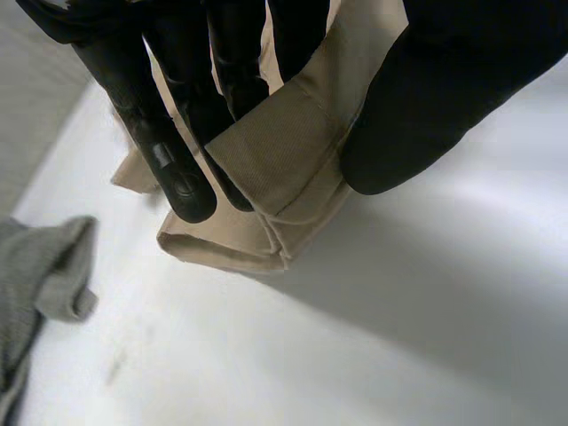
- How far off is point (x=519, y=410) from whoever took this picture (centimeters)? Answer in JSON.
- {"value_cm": 15.4}
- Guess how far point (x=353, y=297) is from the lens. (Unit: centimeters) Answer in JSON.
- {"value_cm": 21.1}
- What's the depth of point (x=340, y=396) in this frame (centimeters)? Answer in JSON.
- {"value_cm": 19.3}
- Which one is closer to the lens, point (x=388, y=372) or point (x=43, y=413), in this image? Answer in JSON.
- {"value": "point (x=388, y=372)"}
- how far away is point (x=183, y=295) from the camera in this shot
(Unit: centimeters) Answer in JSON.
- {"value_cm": 29.5}
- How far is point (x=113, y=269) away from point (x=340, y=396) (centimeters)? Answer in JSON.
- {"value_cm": 28.8}
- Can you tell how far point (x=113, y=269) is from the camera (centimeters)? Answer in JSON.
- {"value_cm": 37.7}
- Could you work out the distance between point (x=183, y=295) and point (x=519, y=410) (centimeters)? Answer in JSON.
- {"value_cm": 23.8}
